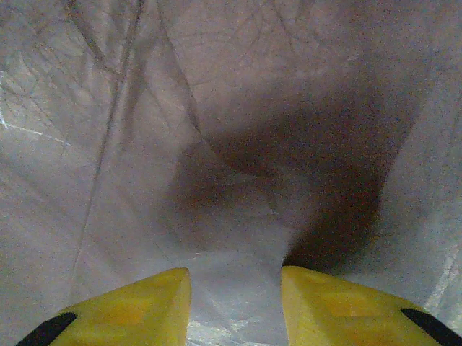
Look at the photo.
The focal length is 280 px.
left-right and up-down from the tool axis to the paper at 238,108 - 0.0 cm right, 5.8 cm up
